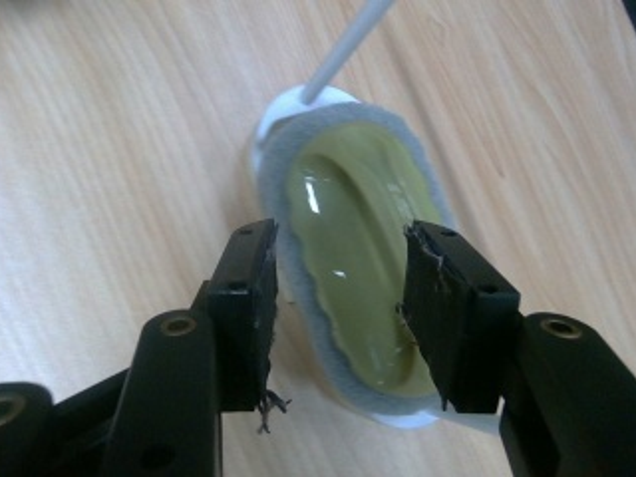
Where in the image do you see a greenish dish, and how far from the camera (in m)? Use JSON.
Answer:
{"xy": [352, 269], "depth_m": 0.172}

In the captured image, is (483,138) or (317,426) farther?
(483,138)

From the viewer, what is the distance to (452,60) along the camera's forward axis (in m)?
0.276

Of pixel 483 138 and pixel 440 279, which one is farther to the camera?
pixel 483 138

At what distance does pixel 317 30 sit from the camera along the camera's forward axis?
24.1cm

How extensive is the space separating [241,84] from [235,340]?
0.574 feet

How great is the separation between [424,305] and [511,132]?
0.765ft

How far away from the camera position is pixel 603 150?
317mm

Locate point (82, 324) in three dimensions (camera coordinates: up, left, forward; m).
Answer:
(-0.036, 0.099, 0.176)

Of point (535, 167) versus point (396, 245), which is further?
point (535, 167)

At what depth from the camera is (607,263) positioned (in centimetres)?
30.0

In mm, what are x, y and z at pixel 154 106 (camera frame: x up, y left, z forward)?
(63, 78, 201)

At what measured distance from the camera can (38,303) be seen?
172 mm

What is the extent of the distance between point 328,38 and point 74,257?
17.6 cm

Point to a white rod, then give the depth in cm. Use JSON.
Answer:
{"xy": [346, 46], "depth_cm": 17.3}

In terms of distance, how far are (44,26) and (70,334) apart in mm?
138

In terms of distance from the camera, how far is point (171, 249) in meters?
0.194

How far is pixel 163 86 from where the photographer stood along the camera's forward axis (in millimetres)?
204

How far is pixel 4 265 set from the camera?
16.9cm
